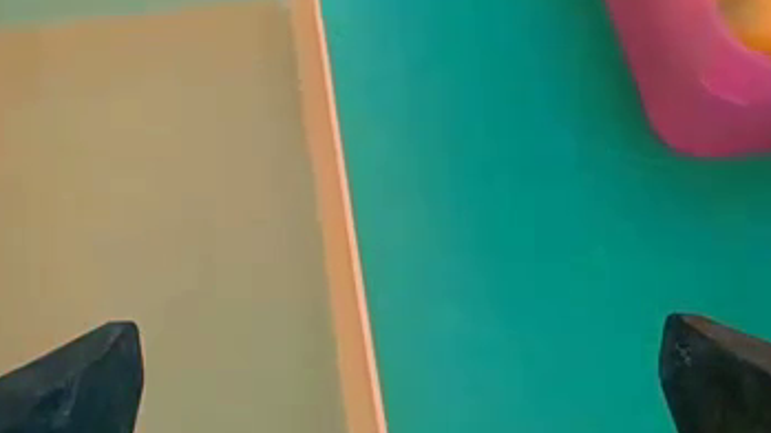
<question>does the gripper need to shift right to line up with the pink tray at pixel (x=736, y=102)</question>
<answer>Yep</answer>
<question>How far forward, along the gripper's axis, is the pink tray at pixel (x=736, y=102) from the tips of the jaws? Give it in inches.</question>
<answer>About 5.2 in, forward only.</answer>
